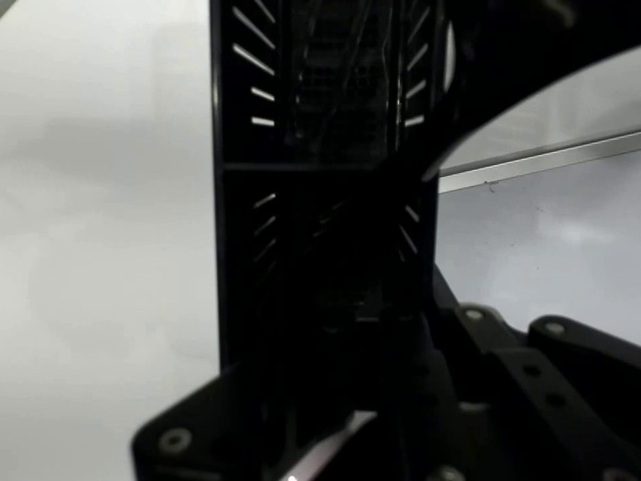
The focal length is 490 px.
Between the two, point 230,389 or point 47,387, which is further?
point 47,387

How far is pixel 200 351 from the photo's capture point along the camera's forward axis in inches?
18.33

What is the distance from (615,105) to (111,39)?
0.408m

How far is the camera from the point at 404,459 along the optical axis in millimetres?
73

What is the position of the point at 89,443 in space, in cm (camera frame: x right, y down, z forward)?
(-23.9, 21.1, 50.7)

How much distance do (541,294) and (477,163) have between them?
0.397 ft

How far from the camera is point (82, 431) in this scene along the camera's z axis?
1.657ft

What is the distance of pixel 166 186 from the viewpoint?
43.6 cm

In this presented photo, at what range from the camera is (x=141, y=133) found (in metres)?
0.429

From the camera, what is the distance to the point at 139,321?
46.9 centimetres

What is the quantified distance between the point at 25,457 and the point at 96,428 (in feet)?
0.316

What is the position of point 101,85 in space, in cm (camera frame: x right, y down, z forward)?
(-19.0, -13.4, 42.6)

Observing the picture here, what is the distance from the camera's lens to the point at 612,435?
0.077m

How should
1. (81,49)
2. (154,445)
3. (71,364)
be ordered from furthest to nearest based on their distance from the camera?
(71,364)
(81,49)
(154,445)

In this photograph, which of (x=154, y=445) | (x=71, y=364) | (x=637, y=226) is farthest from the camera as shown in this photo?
(x=71, y=364)

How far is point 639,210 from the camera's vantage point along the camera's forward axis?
380mm

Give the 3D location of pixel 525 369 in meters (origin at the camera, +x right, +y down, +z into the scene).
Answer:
(0.041, 0.026, 0.098)

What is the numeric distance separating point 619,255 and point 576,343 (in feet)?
1.072

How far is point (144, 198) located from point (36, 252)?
0.418ft

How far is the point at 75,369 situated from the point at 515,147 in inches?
18.08

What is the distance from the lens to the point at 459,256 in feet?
1.339

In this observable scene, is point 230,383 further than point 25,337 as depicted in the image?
No

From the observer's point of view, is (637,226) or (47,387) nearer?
(637,226)
